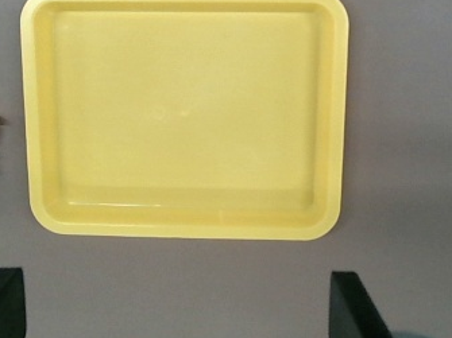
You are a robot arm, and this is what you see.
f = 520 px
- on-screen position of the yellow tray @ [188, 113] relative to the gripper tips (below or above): above
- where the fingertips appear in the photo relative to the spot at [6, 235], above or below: below
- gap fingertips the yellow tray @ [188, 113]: 0.41 meters
